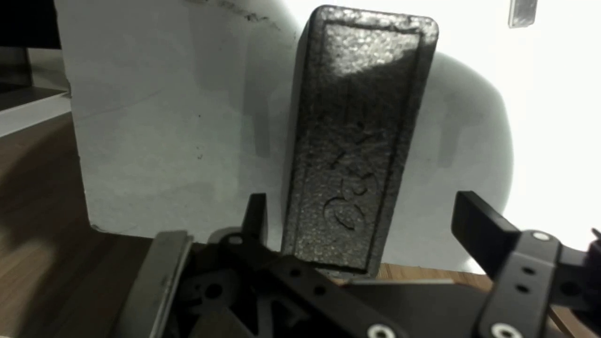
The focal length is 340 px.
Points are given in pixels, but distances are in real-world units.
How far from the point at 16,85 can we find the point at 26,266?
0.996 meters

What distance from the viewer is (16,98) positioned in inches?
38.06

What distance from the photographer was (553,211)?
17.8 centimetres

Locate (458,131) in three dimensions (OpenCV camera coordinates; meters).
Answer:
(0.078, -0.019, 0.170)

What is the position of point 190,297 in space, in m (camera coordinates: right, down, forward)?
(-0.035, 0.040, 0.109)

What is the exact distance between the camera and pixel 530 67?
157mm

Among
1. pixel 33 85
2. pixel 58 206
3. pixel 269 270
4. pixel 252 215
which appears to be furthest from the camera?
pixel 33 85

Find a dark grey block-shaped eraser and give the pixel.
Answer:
(352, 150)

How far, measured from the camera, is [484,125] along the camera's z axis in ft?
0.551

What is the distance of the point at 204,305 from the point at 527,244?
10.8 cm

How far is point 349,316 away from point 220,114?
0.439 ft

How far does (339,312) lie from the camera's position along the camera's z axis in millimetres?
75

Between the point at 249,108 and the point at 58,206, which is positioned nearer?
the point at 249,108

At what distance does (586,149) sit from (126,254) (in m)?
0.466

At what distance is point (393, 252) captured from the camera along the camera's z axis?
0.643 feet

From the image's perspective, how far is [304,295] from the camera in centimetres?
8.2

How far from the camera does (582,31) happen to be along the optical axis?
149 millimetres

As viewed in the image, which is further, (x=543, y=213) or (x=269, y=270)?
(x=543, y=213)
